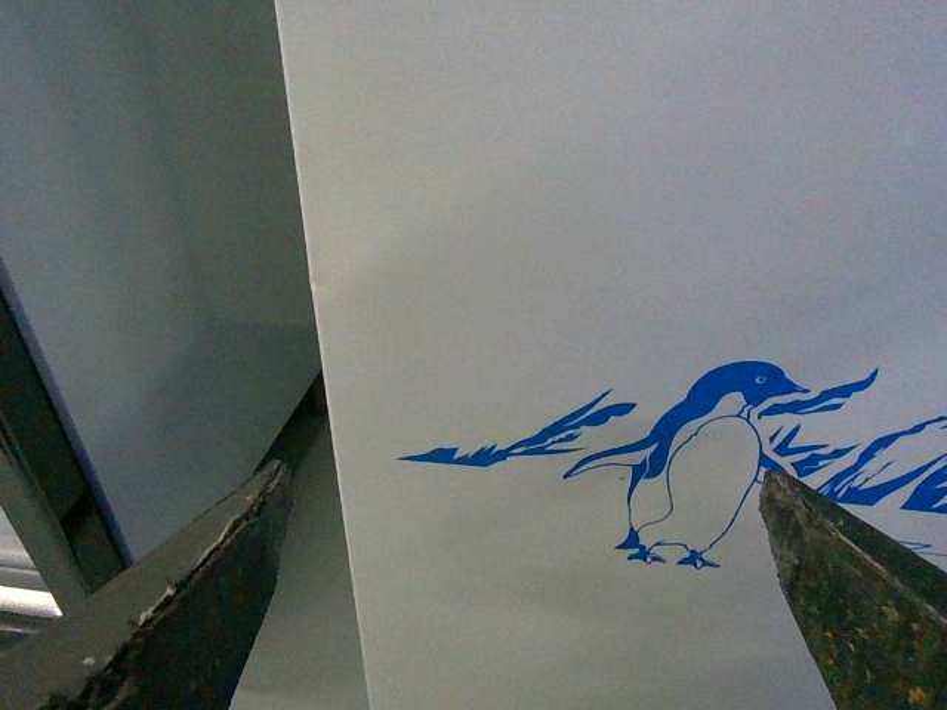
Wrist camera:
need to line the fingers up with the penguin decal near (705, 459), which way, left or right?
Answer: right
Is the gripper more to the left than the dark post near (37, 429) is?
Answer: no
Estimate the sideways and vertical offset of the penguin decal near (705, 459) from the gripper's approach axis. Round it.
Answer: right: 4 in, down: 4 in
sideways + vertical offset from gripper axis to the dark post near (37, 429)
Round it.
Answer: left: 12 in, down: 7 in
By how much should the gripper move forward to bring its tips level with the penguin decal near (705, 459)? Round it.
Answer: around 5 in
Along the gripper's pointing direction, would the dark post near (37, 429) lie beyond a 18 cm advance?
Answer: yes
